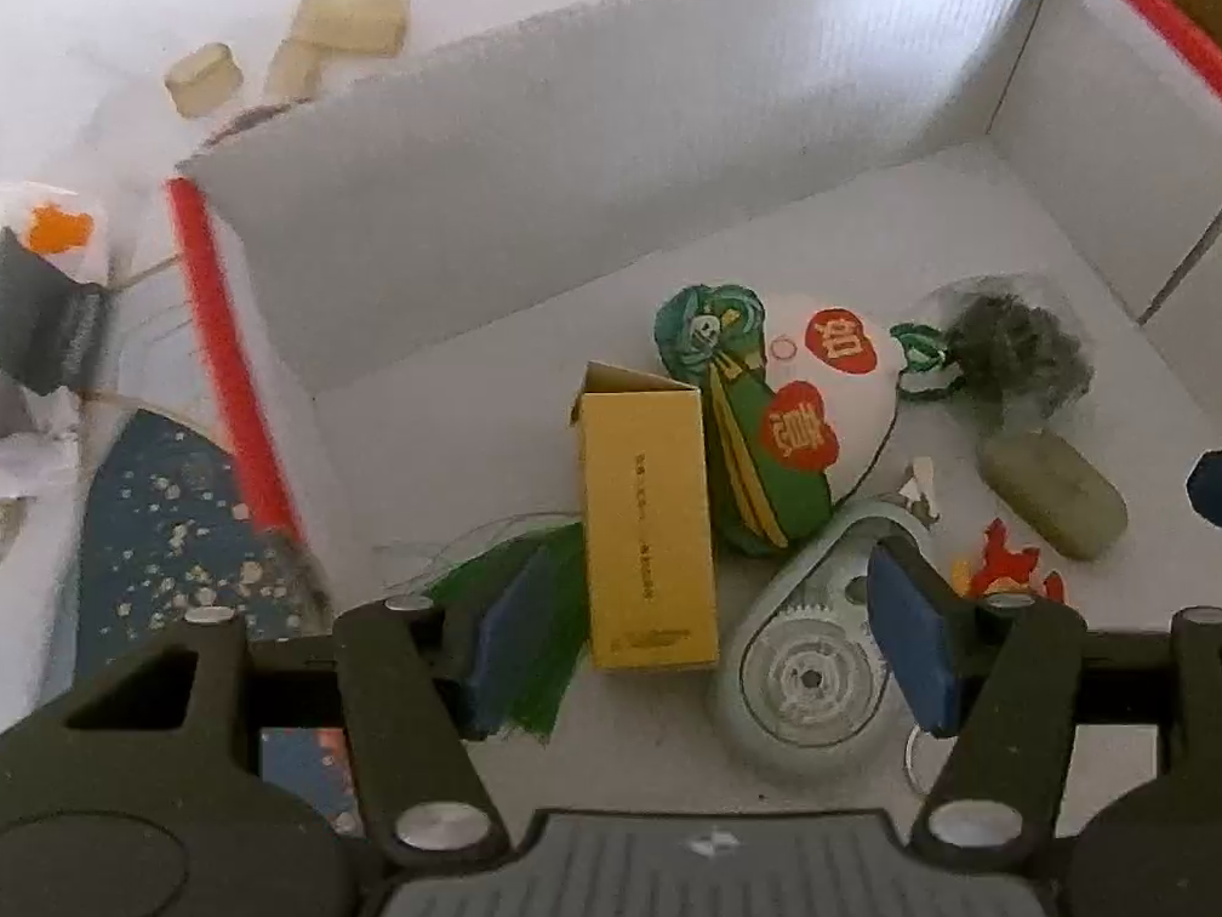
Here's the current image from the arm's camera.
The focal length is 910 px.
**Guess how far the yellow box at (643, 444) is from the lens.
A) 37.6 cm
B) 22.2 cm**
B

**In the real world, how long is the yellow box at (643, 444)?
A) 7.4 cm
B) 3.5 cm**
A

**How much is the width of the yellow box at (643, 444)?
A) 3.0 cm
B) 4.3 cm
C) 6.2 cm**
A

